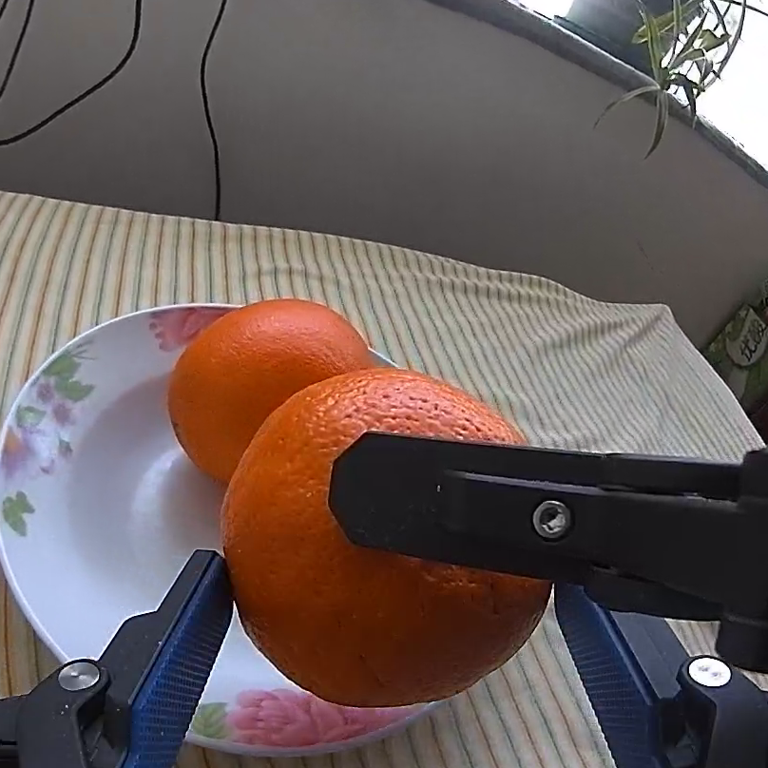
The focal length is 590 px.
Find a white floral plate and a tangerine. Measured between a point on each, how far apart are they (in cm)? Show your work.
White floral plate: pixel (102, 509), depth ~ 17.4 cm
Tangerine: pixel (265, 351), depth ~ 17.9 cm
Gap in the image plane ~ 7.6 cm
Depth gap = 17.9 - 17.4 = 0.5 cm
Straight-line distance = sqrt(gap in the image plane**2 + depth gap**2) = sqrt(7.6**2 + 0.5**2) = 7.6 cm
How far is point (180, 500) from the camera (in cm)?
19.7
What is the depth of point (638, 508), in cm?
6.1
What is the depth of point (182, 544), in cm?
18.5
